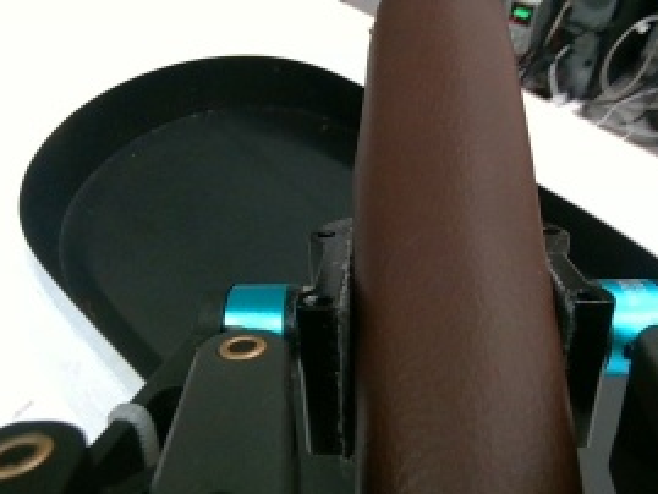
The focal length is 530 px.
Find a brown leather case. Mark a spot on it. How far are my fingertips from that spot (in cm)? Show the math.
Where the fingertips would meet: at (432, 324), depth ≈ 11.2 cm
Brown leather case: at (456, 304), depth ≈ 8.0 cm
Ahead = object depth - fingertip depth = 8.0 - 11.2 = -3.2 cm
Right of the fingertips ≈ 0.1 cm
Down from the fingertips ≈ -0.5 cm
Distance = √(ahead² + right² + down²) = √((-3.2)² + 0.1² + (-0.5)²) = 3.2 cm
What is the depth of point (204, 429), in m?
0.060
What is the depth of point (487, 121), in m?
0.098
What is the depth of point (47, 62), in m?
0.305
